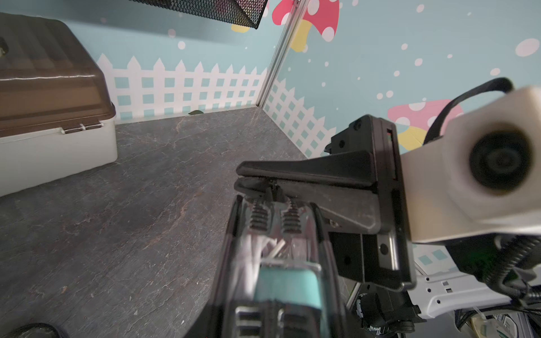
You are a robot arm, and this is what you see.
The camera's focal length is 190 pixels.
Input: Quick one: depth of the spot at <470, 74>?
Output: roughly 46.0 cm
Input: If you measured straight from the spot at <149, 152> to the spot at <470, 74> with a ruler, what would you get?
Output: roughly 83.4 cm
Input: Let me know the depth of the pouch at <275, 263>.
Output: roughly 6.3 cm
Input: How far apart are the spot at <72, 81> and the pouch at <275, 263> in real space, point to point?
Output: roughly 42.0 cm
